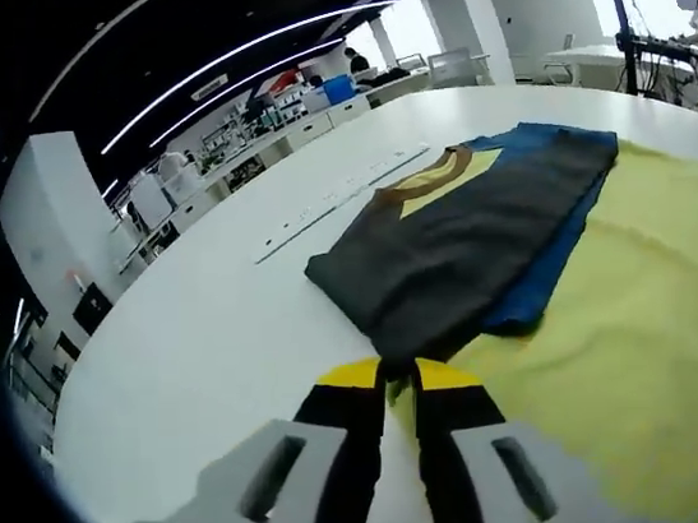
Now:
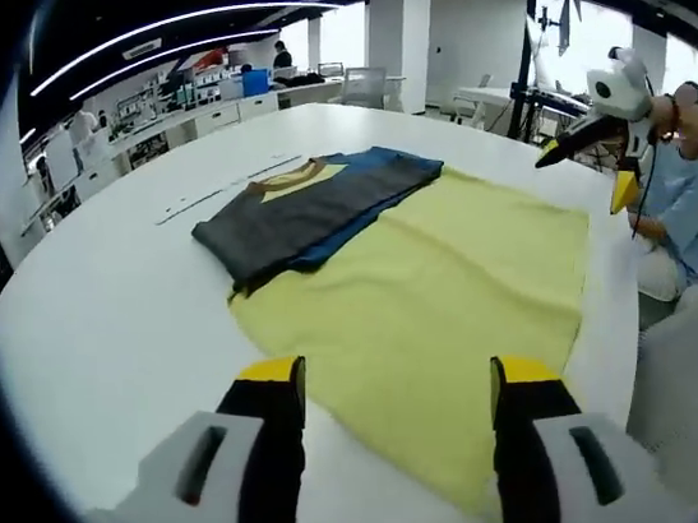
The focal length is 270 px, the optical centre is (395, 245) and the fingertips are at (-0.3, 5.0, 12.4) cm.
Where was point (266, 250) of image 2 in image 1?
[432, 298]
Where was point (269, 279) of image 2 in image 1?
[453, 355]
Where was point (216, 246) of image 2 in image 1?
[344, 297]
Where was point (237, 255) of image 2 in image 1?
[383, 308]
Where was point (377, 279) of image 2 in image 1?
[629, 337]
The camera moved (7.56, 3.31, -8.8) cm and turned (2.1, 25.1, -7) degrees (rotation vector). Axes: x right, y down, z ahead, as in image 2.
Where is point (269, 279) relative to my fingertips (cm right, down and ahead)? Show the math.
Same point in image 1: (453, 355)
Lens distortion: small
Corrected for the turn = (453, 355) rotated by (-2.1, -25.1, 7) degrees = (318, 368)
Parallax in y = 368 - 279 = 89 px
Pixels from centre = 368 - 245 = 123 px
Depth = (focal length * move down - pixels from centre * move ahead) / parallax = (270 * 3.31 - 123 * (-8.8)) / 89 = (893.7 - (-1082.4)) / 89 = 1976.1 / 89 = 22.2 cm
Right of the camera ≈ -11.3 cm
Down from the camera ≈ 3.0 cm
Offset = (right, down, depth) - fingertips = (-11.3, 3.0, 22.2) - (-0.3, 5.0, 12.4) = (-11.0, -2.0, 9.8) cm
Between the fingers? no
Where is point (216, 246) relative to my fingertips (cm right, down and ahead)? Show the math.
Same point in image 1: (344, 297)
Lens distortion: noticeable, but triangulation still works here
Corrected for the turn = (344, 297) rotated by (-2.1, -25.1, 7) degrees = (191, 304)
Parallax in y = 304 - 246 = 58 px
Pixels from centre = 304 - 245 = 59 px
Depth = (focal length * move down - pixels from centre * move ahead) / parallax = (270 * 3.31 - 59 * (-8.8)) / 58 = (893.7 - (-519.2)) / 58 = 1412.9 / 58 = 24.4 cm
Right of the camera ≈ -19.2 cm
Down from the camera ≈ 0.1 cm
Offset = (right, down, depth) - fingertips = (-19.2, 0.1, 24.4) - (-0.3, 5.0, 12.4) = (-18.9, -4.9, 12.0) cm
Between the fingers? no
